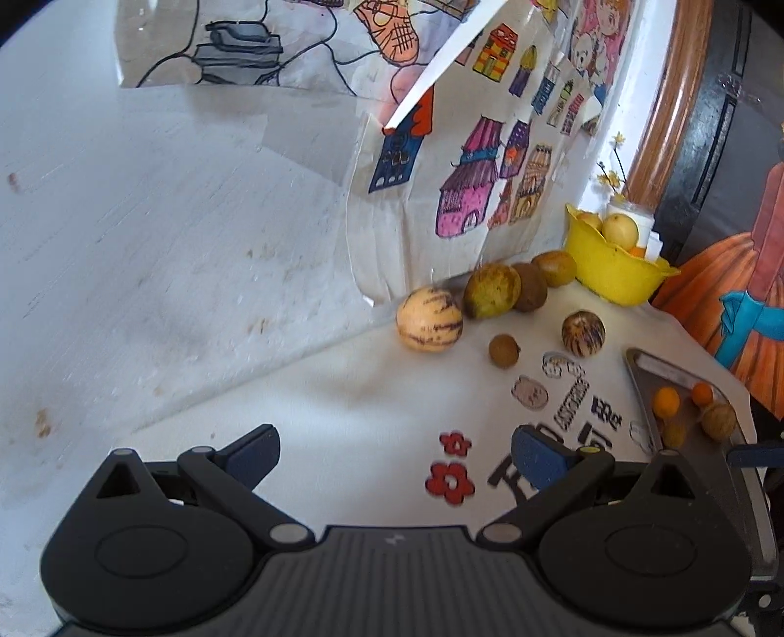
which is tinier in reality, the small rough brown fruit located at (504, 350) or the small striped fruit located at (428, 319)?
small rough brown fruit
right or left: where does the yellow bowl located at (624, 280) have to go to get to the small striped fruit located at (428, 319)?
left
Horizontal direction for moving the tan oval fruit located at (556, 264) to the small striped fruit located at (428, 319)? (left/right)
left
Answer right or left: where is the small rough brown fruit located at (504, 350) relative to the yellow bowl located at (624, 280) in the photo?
left
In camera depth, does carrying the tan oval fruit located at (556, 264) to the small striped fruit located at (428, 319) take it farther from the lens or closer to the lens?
closer
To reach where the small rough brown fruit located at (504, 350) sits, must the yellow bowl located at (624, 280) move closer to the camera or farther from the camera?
closer
